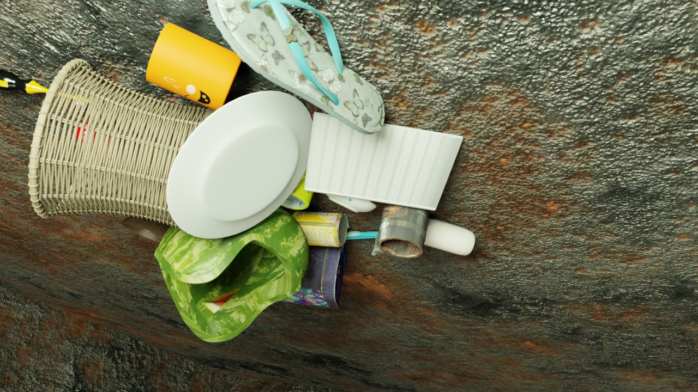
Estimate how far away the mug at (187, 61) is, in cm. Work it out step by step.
Opposite edges: (153, 48), (232, 83)
Real span ≈ 11.2 cm
Span in pixels = √((232 − 153)² + (83 − 48)²) = 86 px
Focal length ≈ 500 px
Depth = focal length × real span ÷ span in pixels = 500 × 11.2 ÷ 86 = 65.1 cm
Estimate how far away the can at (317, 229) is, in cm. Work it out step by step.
Opposite edges: (292, 215), (347, 218)
Real span ≈ 10.8 cm
Span in pixels = √((347 − 292)² + (218 − 215)²) = 55 px
Depth = focal length × real span ÷ span in pixels = 500 × 10.8 ÷ 55 = 98.2 cm
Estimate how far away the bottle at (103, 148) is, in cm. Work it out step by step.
Opposite edges: (76, 152), (141, 159)
Real span ≈ 11.8 cm
Span in pixels = √((141 − 76)² + (159 − 152)²) = 65 px
Depth = focal length × real span ÷ span in pixels = 500 × 11.8 ÷ 65 = 90.8 cm
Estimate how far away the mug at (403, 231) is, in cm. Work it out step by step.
Opposite edges: (378, 231), (426, 231)
Real span ≈ 8.2 cm
Span in pixels = 426 − 378 = 48 px
Depth = focal length × real span ÷ span in pixels = 500 × 8.2 ÷ 48 = 85.4 cm
